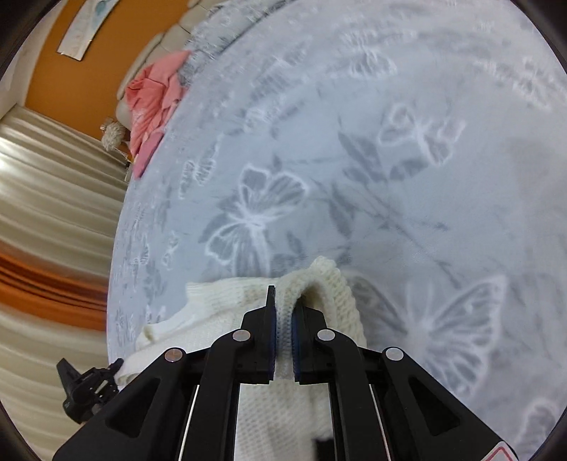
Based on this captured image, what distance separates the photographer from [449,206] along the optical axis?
0.10 metres

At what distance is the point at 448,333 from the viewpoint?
8.6 centimetres

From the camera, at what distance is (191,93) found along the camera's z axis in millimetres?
725

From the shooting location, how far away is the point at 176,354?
0.06 m

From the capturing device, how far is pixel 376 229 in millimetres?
132

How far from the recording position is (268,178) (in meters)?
0.21

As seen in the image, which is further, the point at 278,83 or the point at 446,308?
the point at 278,83

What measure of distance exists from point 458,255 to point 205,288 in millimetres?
209

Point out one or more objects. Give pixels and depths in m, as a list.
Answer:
- bedspread (389, 177): 0.135 m

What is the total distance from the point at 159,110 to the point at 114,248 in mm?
759

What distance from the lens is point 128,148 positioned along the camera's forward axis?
1.61m

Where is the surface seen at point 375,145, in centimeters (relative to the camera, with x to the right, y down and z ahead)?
(6.9, -7.2, 14.8)

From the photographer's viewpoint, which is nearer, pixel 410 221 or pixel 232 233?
pixel 410 221

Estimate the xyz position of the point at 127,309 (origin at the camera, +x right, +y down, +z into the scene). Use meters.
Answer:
(-0.401, 0.182, 0.429)

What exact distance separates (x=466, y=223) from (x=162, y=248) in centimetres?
40.9

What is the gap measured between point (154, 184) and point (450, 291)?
674 millimetres

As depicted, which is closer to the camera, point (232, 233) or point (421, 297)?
point (421, 297)

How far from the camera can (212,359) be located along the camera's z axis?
0.206 feet
